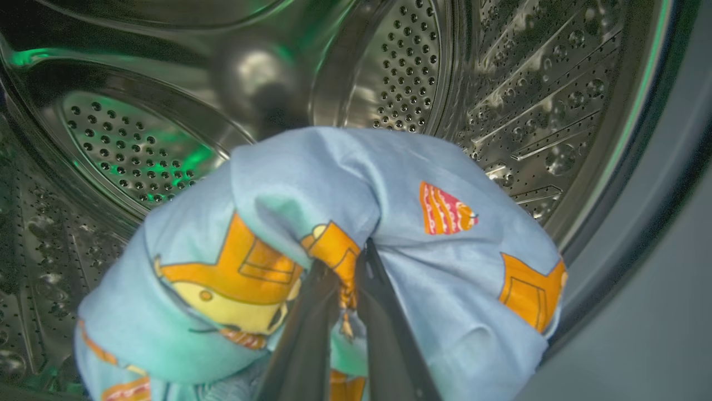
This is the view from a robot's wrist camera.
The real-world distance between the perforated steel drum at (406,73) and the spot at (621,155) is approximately 286 millimetres.
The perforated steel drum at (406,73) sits 359 millimetres from the camera.
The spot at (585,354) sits 110 millimetres from the camera.
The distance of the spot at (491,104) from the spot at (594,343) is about 273 millimetres.
